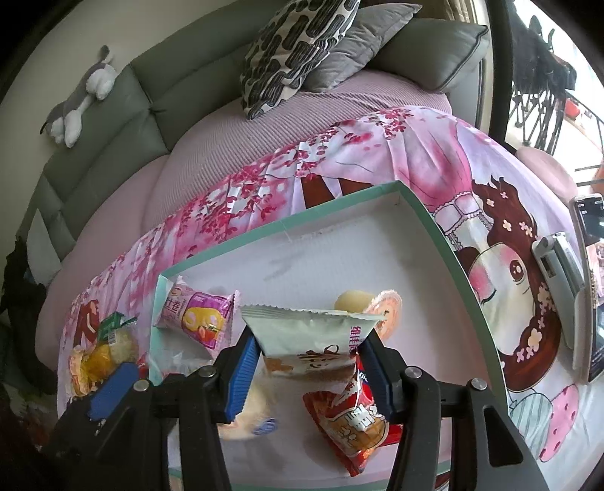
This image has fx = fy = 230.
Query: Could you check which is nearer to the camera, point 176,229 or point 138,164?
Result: Point 176,229 is nearer.
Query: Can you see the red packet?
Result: Yes.
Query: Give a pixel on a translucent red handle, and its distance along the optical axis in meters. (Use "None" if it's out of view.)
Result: None
